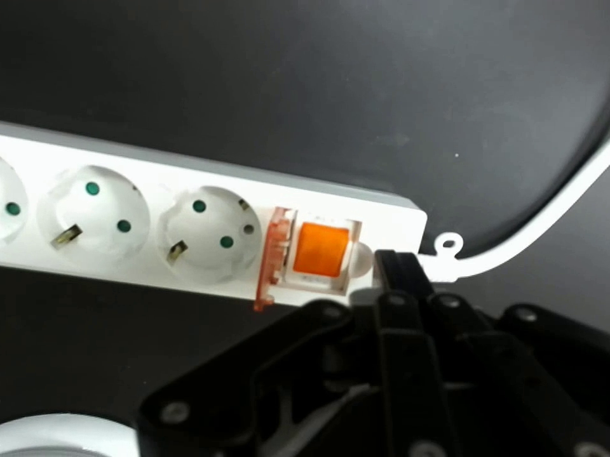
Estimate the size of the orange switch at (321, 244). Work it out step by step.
True size ≈ 2.1 cm
Opposite edges: (317, 274), (325, 225)
Size in the image = √((325 - 317)² + (274 - 225)²) = 50 px
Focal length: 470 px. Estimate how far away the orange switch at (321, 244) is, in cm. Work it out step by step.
Depth = focal length · true size / size in the image = 470 · 2.1 / 50 = 19.7 cm
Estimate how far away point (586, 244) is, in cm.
24.6
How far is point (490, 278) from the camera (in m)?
0.245
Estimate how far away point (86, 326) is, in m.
0.223
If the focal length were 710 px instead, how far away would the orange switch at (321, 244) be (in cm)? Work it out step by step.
Depth = focal length · true size / size in the image = 710 · 2.1 / 50 = 29.8 cm
